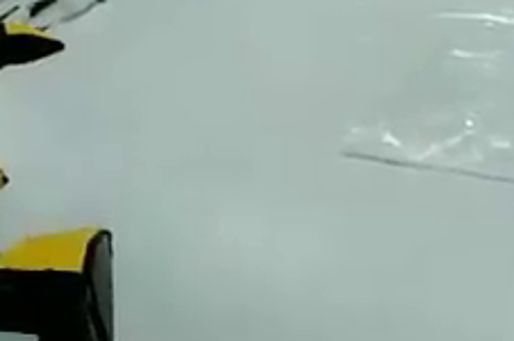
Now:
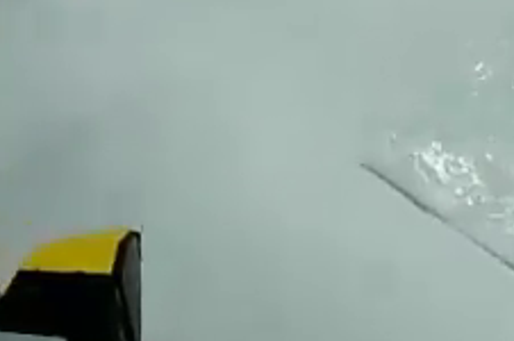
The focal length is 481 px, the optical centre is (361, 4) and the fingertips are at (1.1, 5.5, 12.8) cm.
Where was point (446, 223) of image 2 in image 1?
[421, 168]
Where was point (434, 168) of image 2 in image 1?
[398, 138]
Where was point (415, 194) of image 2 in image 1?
[390, 158]
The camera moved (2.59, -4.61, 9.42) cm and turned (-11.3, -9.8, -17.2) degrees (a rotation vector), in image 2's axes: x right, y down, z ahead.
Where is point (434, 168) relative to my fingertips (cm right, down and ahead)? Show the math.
Match in image 1: (398, 138)
Lens distortion: small
With the camera's turn undone = (398, 138) rotated by (11.3, 9.8, 17.2) degrees = (452, 60)
Parallax in y = 60 - 168 = -108 px
Pixels from centre = 60 - 4 = 56 px
Depth = (focal length * move down - pixels from centre * move ahead) / parallax = (481 * (-4.61) - 56 * 9.42) / (-108) = (-2217.41 - 527.52) / (-108) = -2744.93 / (-108) = 25.4 cm
Right of the camera ~ 4.1 cm
Down from the camera ~ 9.2 cm
Offset = (right, down, depth) - fingertips = (4.1, 9.2, 25.4) - (1.1, 5.5, 12.8) = (3.0, 3.7, 12.6) cm
Between the fingers? no
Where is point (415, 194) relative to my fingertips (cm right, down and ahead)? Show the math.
Match in image 1: (390, 158)
Lens distortion: significant, but it mostly cancels in the depth
With the camera's turn undone = (390, 158) rotated by (11.3, 9.8, 17.2) degrees = (438, 75)
Parallax in y = 75 - 194 = -119 px
Pixels from centre = 75 - 4 = 71 px
Depth = (focal length * move down - pixels from centre * move ahead) / parallax = (481 * (-4.61) - 71 * 9.42) / (-119) = (-2217.41 - 668.82) / (-119) = -2886.23 / (-119) = 24.3 cm
Right of the camera ~ 2.9 cm
Down from the camera ~ 10.2 cm
Offset = (right, down, depth) - fingertips = (2.9, 10.2, 24.3) - (1.1, 5.5, 12.8) = (1.8, 4.7, 11.5) cm
Between the fingers? no
